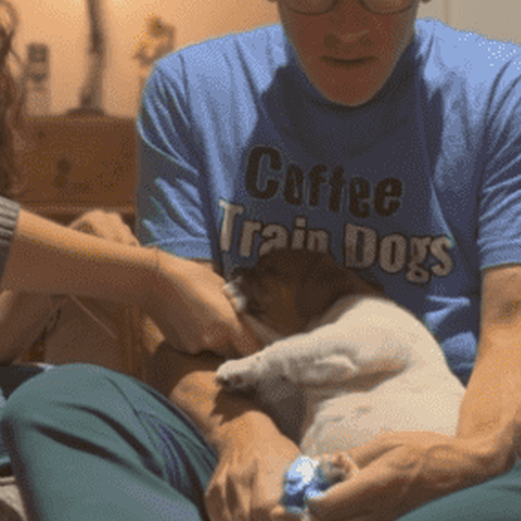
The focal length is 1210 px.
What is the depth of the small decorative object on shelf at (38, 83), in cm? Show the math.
Opposite edges: (36, 42), (36, 115)
Actual span ≈ 16.7 cm
Span in pixels = 115 - 42 = 73 px
Distance = focal length × actual span / span in pixels = 1210 × 16.7 / 73 = 276.8 cm
